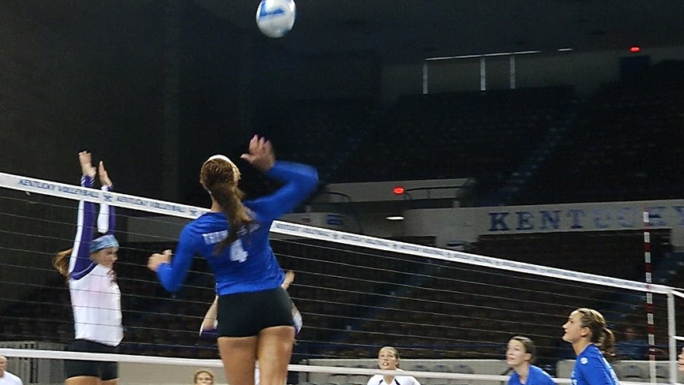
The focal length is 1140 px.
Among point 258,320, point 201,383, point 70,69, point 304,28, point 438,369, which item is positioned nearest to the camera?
point 258,320

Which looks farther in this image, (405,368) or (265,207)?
(405,368)

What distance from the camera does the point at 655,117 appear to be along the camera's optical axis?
24272 millimetres

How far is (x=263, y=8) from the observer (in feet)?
26.8

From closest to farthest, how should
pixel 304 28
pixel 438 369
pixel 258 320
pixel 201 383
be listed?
pixel 258 320, pixel 201 383, pixel 438 369, pixel 304 28

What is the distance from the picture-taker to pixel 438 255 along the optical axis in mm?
8218

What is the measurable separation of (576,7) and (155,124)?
895 cm

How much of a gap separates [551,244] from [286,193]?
17.0 metres

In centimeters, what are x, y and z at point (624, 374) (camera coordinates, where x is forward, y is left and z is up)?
(1677, -410, -264)

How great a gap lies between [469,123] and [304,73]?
4217mm

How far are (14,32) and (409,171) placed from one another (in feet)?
30.1

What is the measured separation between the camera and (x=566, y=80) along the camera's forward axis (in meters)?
26.8

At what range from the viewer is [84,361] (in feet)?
20.6

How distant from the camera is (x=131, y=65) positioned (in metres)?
22.3

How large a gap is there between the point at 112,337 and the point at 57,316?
14.4m

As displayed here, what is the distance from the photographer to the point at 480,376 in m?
7.75

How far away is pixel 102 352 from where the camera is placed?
6.26 metres

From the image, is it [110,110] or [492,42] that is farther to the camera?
[492,42]

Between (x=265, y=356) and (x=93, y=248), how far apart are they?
1.83m

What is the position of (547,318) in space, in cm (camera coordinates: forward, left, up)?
(1974, -353, -216)

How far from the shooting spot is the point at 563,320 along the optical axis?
1967 cm

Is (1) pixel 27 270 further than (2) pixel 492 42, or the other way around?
(2) pixel 492 42

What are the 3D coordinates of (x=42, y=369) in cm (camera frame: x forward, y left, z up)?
(1772, 469, -278)
